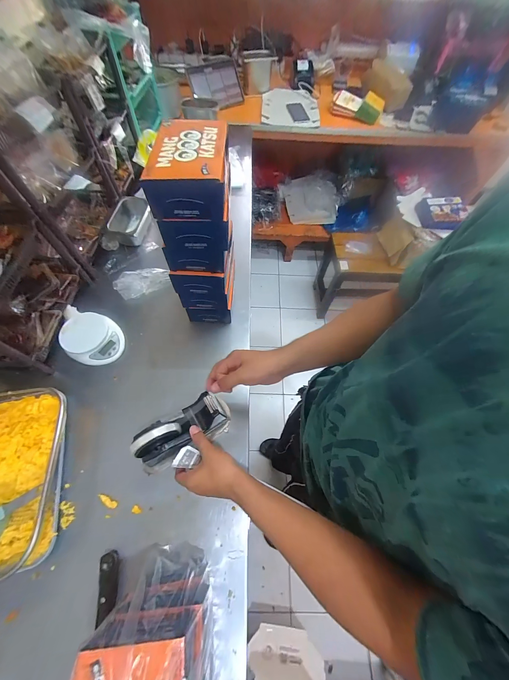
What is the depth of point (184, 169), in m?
0.353
